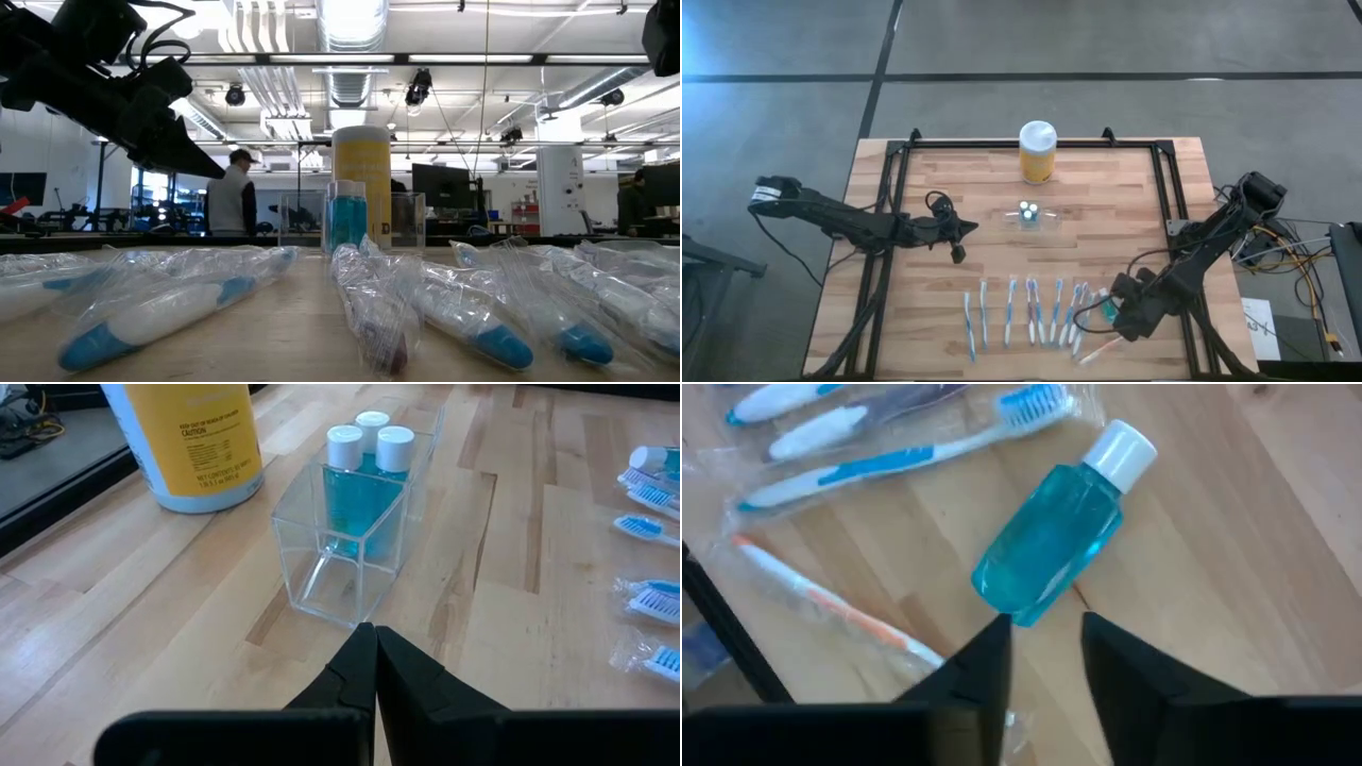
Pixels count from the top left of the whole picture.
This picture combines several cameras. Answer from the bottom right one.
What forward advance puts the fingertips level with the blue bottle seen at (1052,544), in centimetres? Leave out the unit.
3.9
